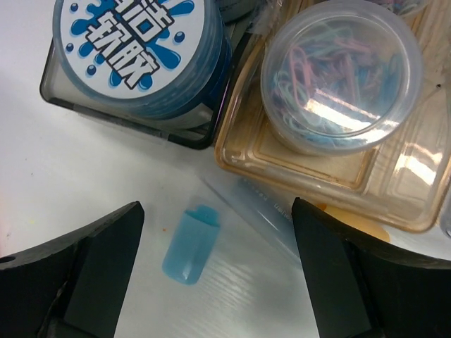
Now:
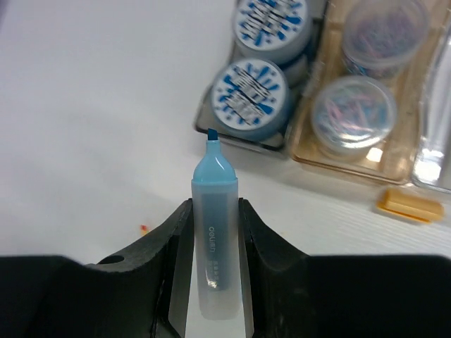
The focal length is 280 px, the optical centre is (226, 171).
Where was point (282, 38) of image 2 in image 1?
out of view
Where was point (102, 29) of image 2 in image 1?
out of view
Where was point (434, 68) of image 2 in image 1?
out of view
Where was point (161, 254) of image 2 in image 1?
on the gripper
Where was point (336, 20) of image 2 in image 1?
out of view
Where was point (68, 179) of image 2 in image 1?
out of view
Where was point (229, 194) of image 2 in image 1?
moved
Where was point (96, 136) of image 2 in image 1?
out of view
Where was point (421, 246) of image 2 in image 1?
hidden
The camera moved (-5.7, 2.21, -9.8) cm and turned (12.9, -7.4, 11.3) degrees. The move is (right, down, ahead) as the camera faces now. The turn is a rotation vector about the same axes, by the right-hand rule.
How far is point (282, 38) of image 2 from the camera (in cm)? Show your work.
Match in image 1: out of view, so can't triangulate
Estimated depth: about 21.5 cm
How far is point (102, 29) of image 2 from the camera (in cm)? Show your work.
Match in image 1: out of view, so can't triangulate
Estimated depth: about 37.6 cm
